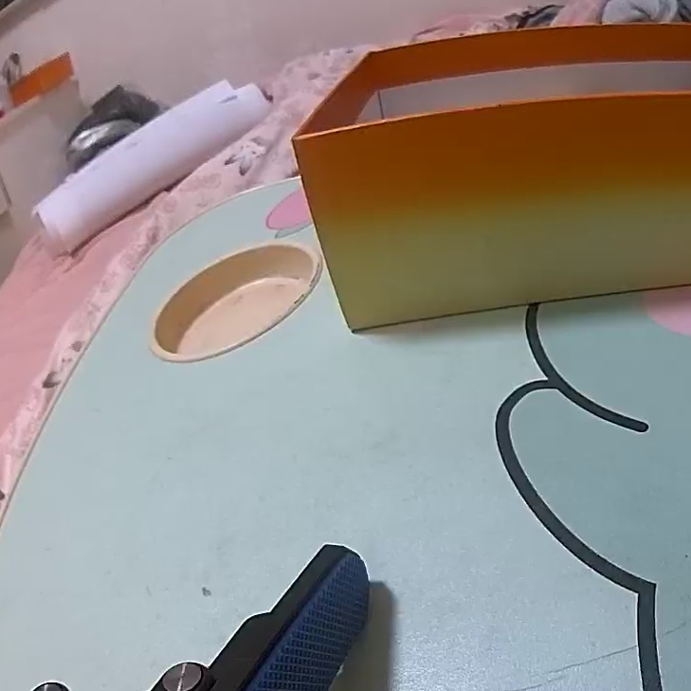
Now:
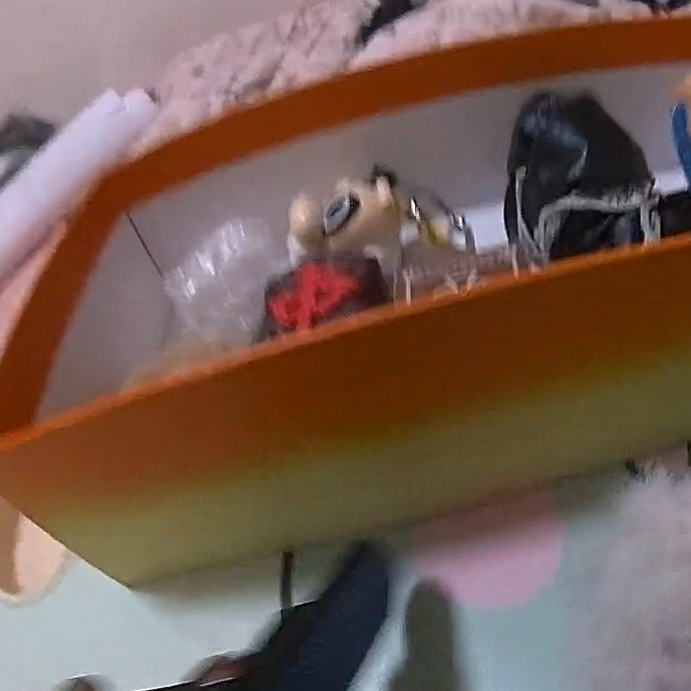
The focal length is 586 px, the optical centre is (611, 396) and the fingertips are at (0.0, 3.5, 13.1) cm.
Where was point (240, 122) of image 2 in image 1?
[453, 47]
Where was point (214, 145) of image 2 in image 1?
[432, 60]
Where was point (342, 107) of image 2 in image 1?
[531, 53]
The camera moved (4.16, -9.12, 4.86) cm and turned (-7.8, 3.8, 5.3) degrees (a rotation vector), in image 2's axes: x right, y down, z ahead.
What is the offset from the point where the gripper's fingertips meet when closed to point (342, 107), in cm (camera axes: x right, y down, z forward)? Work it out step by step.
In image 1: (531, 53)
Lens distortion: too large to triangulate
Depth ≈ 16.3 cm
Right of the camera ≈ -9.0 cm
Down from the camera ≈ -9.7 cm
From the fingertips = (right, down, depth) − fingertips = (-9.0, -9.7, 16.3) − (0.0, 3.5, 13.1) = (-9.0, -13.2, 3.2) cm
Between the fingers? no
